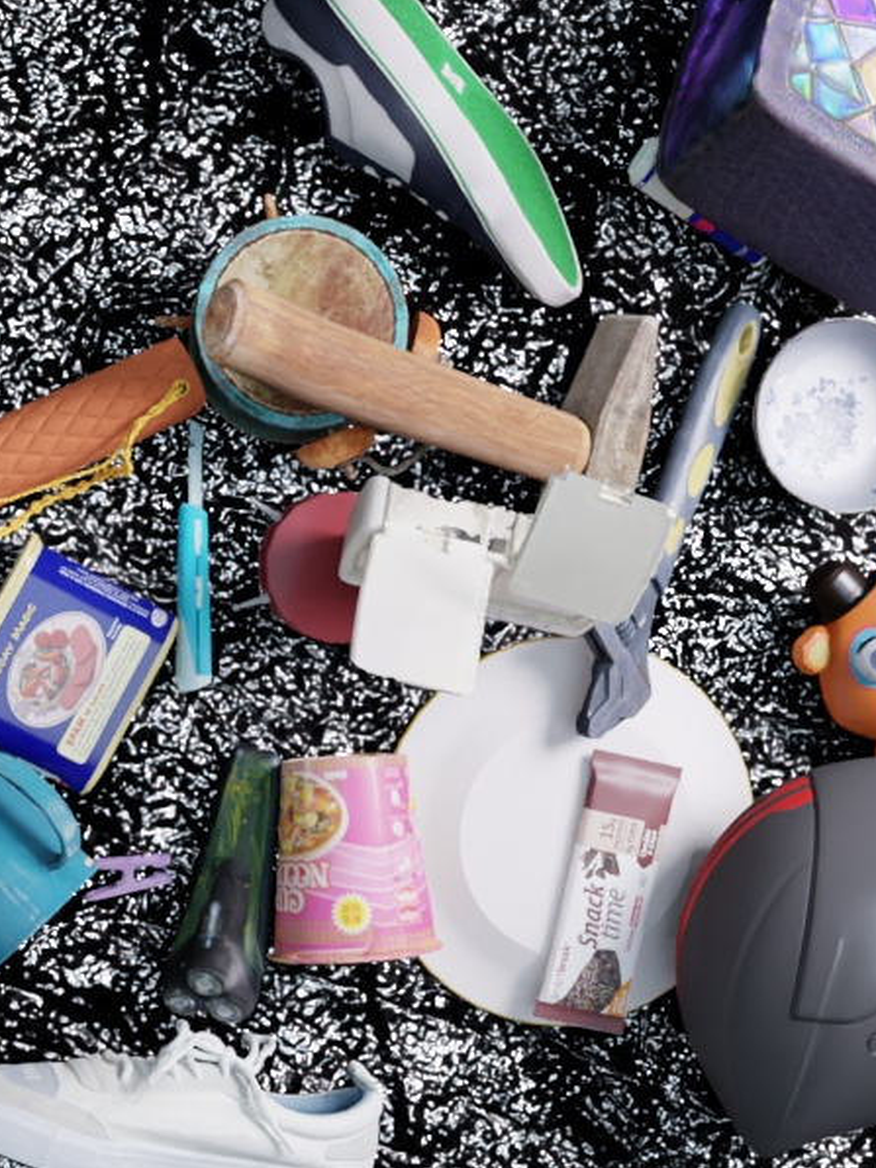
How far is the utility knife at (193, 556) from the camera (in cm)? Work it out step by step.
Edge pixels: (193, 420), (193, 691)
True size across the view ≈ 15.1 cm
Apparent size = 691 − 420 = 271 px
Focal length ≈ 1800 px
Depth = focal length × true size ÷ apparent size = 1800 × 15.1 ÷ 271 = 100.3 cm
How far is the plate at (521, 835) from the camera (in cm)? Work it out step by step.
Edge pixels: (535, 639), (535, 1022)
True size across the view ≈ 22.3 cm
Apparent size = 1022 − 639 = 383 px
Depth = focal length × true size ÷ apparent size = 1800 × 22.3 ÷ 383 = 104.8 cm
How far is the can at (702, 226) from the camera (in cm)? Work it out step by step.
Edge pixels: (642, 143), (751, 264)
True size across the view ≈ 9.5 cm
Apparent size = √((751 − 642)² + (264 − 143)²) = 163 px
Depth = focal length × true size ÷ apparent size = 1800 × 9.5 ÷ 163 = 104.9 cm
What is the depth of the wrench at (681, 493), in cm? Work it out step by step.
Edge pixels: (731, 306), (596, 738)
True size across the view ≈ 26.0 cm
Apparent size = √((731 − 596)² + (738 − 306)²) = 453 px
Depth = focal length × true size ÷ apparent size = 1800 × 26.0 ÷ 453 = 103.3 cm
